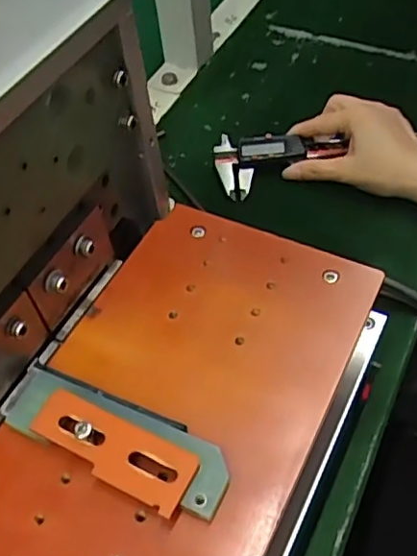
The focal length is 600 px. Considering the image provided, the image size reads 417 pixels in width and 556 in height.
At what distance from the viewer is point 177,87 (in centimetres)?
64.5

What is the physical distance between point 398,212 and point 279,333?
242 millimetres

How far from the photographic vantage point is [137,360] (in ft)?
1.02

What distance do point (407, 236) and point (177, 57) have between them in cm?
32.0

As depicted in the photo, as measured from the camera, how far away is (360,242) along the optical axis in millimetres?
493

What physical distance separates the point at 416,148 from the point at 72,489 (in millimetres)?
386

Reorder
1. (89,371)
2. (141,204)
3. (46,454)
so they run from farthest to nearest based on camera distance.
(141,204)
(89,371)
(46,454)

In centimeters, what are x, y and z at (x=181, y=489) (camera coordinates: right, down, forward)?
(-1.2, 9.2, 25.6)

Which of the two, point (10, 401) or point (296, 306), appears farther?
point (296, 306)

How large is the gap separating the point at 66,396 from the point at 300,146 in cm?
34.4

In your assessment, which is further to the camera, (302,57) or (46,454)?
(302,57)

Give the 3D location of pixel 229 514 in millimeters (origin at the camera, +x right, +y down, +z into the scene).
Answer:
(9, 107, 264)

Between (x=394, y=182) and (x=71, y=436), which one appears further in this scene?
(x=394, y=182)

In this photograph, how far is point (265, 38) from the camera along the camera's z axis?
27.03 inches

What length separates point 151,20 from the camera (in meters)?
0.62

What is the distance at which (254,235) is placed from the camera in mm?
356

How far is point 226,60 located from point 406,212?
0.905ft

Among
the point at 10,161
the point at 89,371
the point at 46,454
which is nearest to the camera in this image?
the point at 10,161

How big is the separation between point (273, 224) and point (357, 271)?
201mm

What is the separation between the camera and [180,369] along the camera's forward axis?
30.8 centimetres

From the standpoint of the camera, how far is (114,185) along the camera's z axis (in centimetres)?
34.1

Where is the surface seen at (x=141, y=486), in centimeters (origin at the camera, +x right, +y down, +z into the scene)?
(-2.9, 9.1, 25.9)

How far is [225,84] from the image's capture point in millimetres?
636
